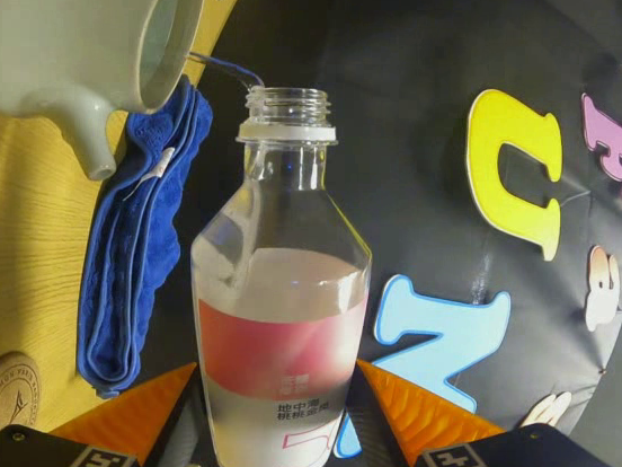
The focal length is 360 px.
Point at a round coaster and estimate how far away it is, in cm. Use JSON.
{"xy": [9, 387], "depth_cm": 15.6}
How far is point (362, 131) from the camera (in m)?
0.552
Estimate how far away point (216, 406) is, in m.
0.116
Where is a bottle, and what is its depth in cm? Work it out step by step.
Pixel: (280, 252)
Edges: (193, 288), (367, 288)
Size in the image = 367 - 193 = 174 px
Real size ≈ 5.3 cm
Depth = focal length · real size / size in the image = 360 · 5.3 / 174 = 11.0 cm
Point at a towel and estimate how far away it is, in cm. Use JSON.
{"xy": [134, 248], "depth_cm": 29.8}
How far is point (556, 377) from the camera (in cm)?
62.1
